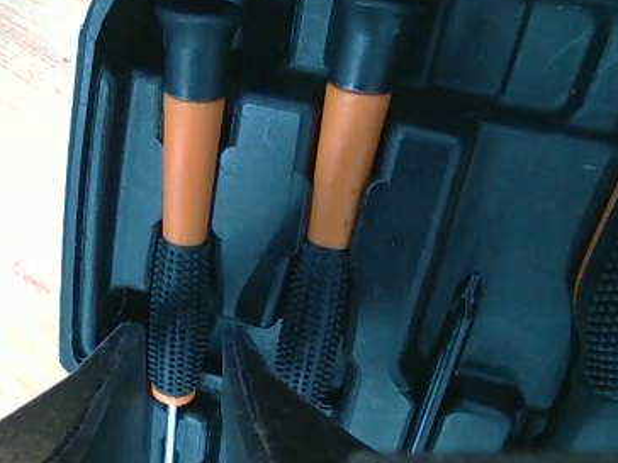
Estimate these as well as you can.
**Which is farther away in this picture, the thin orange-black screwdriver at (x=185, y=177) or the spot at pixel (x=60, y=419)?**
thin orange-black screwdriver at (x=185, y=177)

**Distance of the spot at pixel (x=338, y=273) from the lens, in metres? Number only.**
0.137

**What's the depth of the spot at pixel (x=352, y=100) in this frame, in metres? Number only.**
0.121

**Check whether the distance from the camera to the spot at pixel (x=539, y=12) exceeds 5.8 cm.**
yes

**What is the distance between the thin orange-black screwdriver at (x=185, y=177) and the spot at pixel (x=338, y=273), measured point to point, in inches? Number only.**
1.4

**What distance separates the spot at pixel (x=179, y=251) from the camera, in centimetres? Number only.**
14.1

